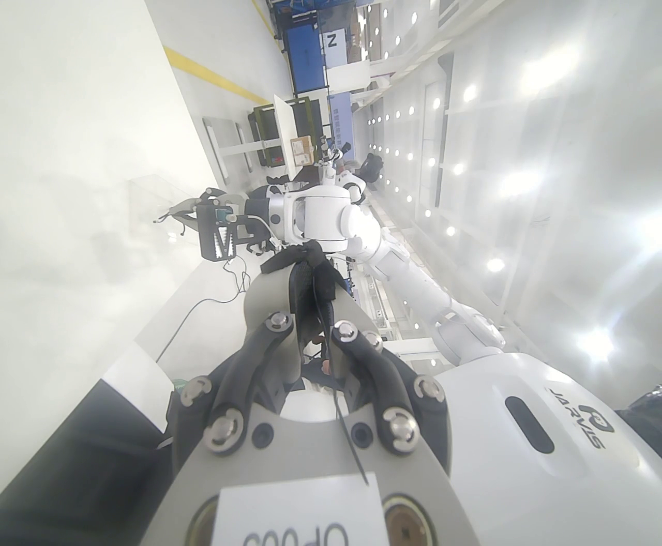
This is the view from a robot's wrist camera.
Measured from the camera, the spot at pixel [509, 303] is 395.4 cm away.
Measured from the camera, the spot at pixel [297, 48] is 471.0 cm away.
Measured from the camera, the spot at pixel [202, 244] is 28.9 cm away.
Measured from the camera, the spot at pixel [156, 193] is 39.9 cm away.
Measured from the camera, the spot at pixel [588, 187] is 273.3 cm away.
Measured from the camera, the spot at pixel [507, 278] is 392.6 cm away.
